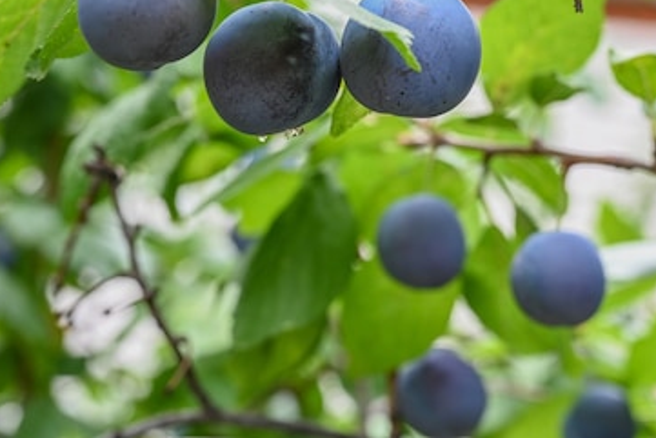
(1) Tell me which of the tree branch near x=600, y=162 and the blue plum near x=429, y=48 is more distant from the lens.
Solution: The tree branch is more distant.
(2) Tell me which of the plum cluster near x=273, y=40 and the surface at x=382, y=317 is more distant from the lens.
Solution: The surface at x=382, y=317 is more distant.
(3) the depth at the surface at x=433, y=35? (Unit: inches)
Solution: 18.1 inches or so.
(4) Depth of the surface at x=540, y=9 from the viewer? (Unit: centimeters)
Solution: The surface at x=540, y=9 sits about 68.6 centimeters away.
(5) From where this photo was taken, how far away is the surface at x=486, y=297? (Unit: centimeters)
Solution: 76.0 centimeters from the camera.
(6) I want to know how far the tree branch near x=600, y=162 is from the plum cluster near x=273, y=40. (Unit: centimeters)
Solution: Straight line: 21.3 centimeters.
